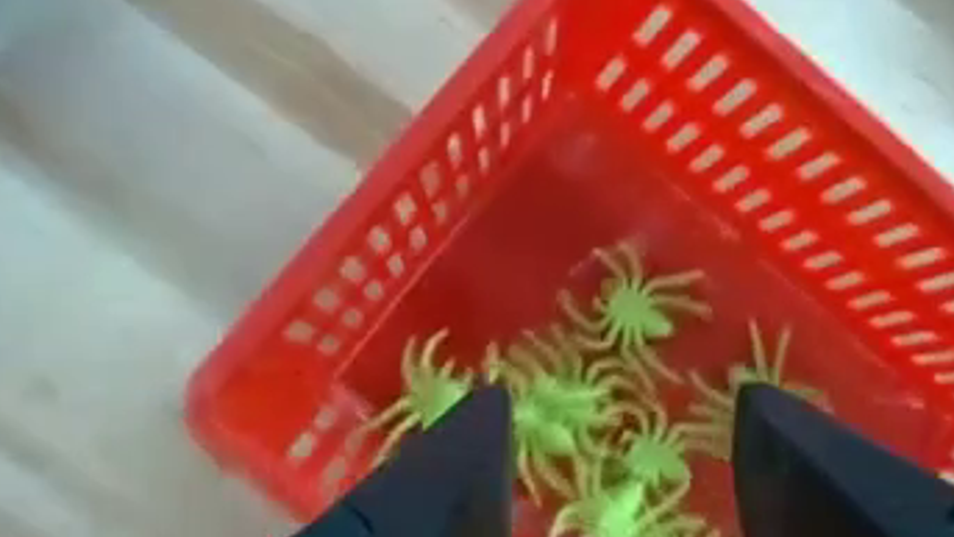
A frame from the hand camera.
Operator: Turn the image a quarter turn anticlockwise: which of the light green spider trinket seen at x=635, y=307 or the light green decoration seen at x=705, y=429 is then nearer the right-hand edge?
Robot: the light green decoration
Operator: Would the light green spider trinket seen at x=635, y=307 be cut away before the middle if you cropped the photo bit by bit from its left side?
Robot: no
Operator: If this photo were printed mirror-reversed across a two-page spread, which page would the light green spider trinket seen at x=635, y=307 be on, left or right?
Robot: left
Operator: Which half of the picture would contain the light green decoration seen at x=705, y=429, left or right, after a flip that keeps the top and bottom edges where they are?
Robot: left
